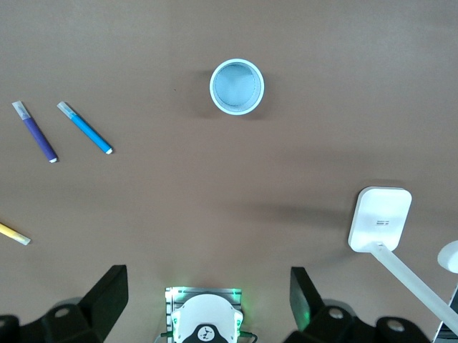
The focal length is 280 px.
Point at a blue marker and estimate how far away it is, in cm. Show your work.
Location: (74, 117)
Edge pixels: (59, 103), (110, 152)
Span in pixels = √((110 - 59)² + (152 - 103)²) = 71 px
Real span ≈ 13.7 cm
Depth = focal length × real span / span in pixels = 280 × 13.7 / 71 = 54.0 cm
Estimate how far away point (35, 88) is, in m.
0.54
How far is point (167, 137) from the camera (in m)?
0.58
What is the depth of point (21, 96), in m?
0.54
